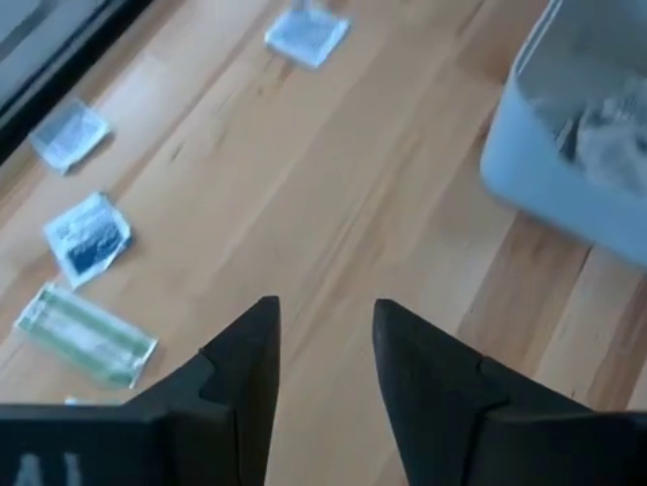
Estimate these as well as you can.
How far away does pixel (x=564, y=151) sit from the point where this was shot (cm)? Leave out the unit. 27.7
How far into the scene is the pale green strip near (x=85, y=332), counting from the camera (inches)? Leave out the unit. 9.9
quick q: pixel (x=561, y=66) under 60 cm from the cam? Yes
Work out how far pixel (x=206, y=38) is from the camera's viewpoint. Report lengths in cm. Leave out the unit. 33.1
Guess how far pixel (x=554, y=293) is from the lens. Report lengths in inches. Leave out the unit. 9.9
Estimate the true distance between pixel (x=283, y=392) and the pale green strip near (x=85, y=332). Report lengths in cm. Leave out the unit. 12.5
